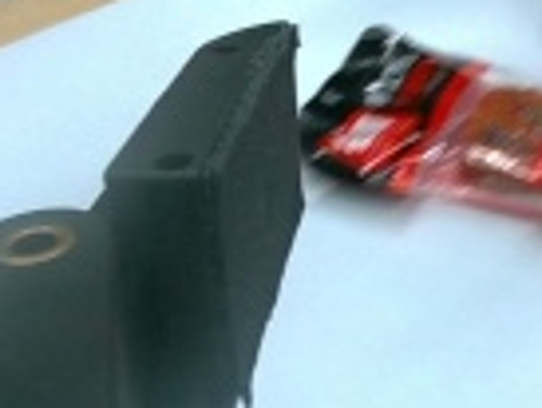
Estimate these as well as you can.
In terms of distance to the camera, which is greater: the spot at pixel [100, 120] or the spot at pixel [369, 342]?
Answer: Of the spot at pixel [100, 120] and the spot at pixel [369, 342], the more remote from the camera is the spot at pixel [100, 120].
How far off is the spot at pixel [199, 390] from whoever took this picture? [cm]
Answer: The spot at pixel [199, 390] appears at a camera distance of 8.8 cm.
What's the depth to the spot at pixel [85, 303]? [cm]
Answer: The estimated depth of the spot at pixel [85, 303] from the camera is 7.2 cm.
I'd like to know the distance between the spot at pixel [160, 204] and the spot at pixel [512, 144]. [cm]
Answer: The actual distance between the spot at pixel [160, 204] and the spot at pixel [512, 144] is close to 28.7 cm.
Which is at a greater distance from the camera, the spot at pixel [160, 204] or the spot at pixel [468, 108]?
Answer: In terms of distance to the camera, between the spot at pixel [160, 204] and the spot at pixel [468, 108] the larger belongs to the spot at pixel [468, 108].
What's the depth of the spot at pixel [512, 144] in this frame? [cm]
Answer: From the lens, the spot at pixel [512, 144] is about 34.4 cm away.
